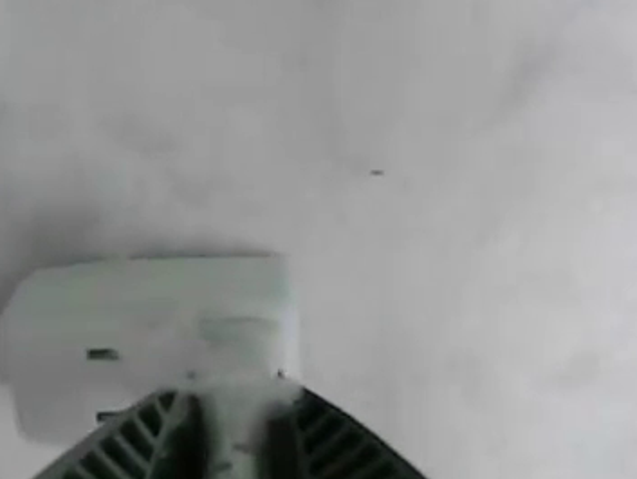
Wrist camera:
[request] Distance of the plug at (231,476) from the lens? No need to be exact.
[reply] 11 cm
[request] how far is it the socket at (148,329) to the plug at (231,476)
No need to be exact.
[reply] 3 cm
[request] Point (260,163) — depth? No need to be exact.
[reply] 12 cm
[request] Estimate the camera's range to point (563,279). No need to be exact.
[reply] 13 cm
